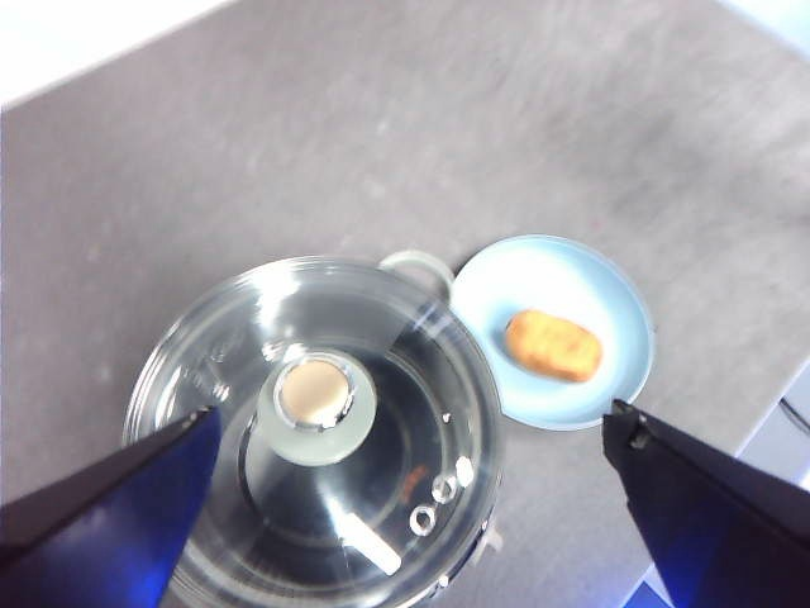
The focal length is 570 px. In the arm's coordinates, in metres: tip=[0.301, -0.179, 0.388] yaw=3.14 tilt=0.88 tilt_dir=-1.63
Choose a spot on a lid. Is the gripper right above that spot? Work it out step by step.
Lid: pixel (349, 386)
Going straight down, the gripper lands at: (388, 573)
Offset right in the image ≈ -0.027 m
Offset up in the image ≈ 0.085 m
Image right, in the arm's axes = (cos(yaw), sin(yaw)) = (cos(3.14), sin(3.14)) = (-1.000, 0.002)
Image up, in the arm's axes = (-sin(yaw), cos(yaw)) = (-0.002, -1.000)
Move = offset right × image right + offset up × image up = -0.027 × (-1.000, 0.002) + 0.085 × (-0.002, -1.000) = (0.027, -0.085) m
Target = tip + move = (0.301, -0.179) + (0.027, -0.085) = (0.328, -0.264) m
Distance to move = √(0.027² + (-0.085)²) = 0.089 m
Lined up (within 0.02 m)? 0.089 ≥ 0.02, so no
